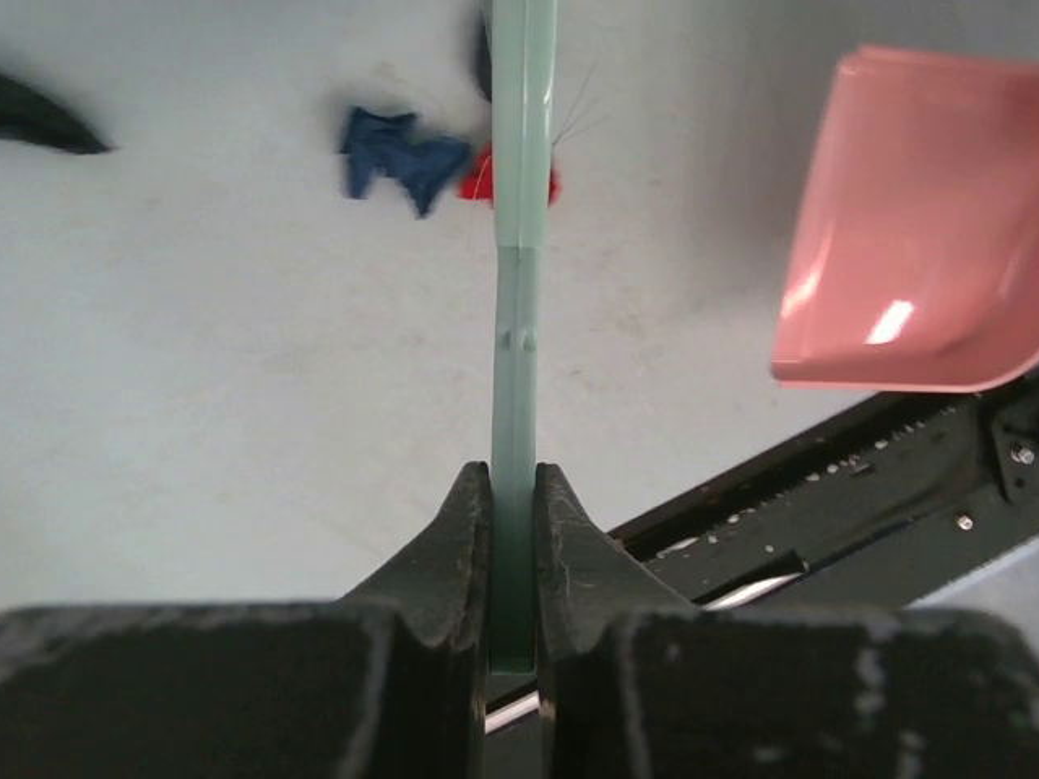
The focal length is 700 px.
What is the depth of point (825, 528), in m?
0.426
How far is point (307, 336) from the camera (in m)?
0.346
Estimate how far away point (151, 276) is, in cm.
32.6
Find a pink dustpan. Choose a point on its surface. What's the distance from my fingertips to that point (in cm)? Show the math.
Where the fingertips would meet: at (520, 475), depth ≈ 14.9 cm
Pink dustpan: at (961, 228), depth ≈ 31.9 cm
Ahead = object depth - fingertip depth = 31.9 - 14.9 = 17.0 cm
Right of the fingertips ≈ 20.2 cm
Down from the fingertips ≈ -9.3 cm
Straight-line distance = √(ahead² + right² + down²) = √(17.0² + 20.2² + (-9.3)²) = 28.0 cm
